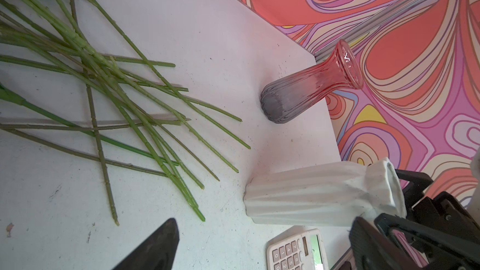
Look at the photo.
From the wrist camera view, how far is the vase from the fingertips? 34.4 cm
